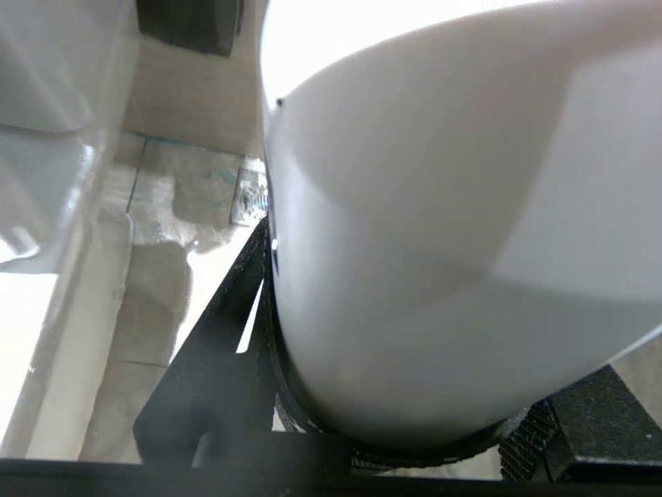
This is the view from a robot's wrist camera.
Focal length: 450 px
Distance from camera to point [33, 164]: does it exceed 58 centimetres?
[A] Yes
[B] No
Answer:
[B]
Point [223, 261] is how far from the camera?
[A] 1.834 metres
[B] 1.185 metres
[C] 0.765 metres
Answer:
[C]
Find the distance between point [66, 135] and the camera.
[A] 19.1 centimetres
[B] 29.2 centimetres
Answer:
[B]
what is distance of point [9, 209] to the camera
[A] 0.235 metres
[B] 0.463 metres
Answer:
[A]
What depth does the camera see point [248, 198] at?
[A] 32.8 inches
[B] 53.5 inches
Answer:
[A]
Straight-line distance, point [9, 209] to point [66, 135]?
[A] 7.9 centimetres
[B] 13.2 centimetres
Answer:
[A]
